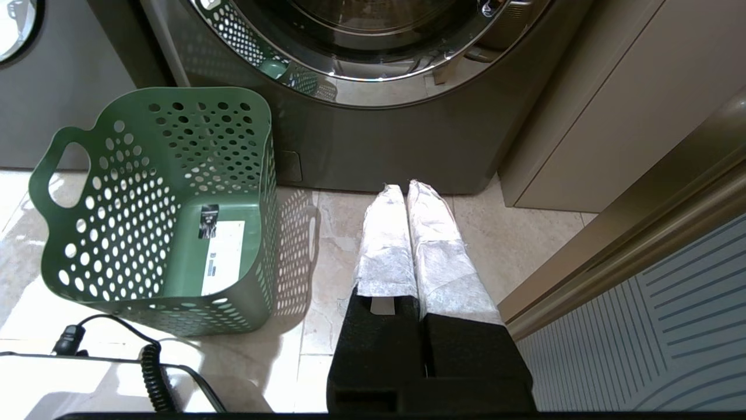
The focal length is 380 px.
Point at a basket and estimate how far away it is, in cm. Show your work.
Pixel: (116, 221)
Opposite edges: (149, 88), (157, 328)
Apparent size = sqrt((157 - 149)^2 + (328 - 88)^2) = 240 px
Physical size: about 39.7 cm
Depth = focal length * physical size / apparent size = 380 * 39.7 / 240 = 62.9 cm
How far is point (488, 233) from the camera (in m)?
0.903
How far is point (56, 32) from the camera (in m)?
0.590
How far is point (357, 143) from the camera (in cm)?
76.7
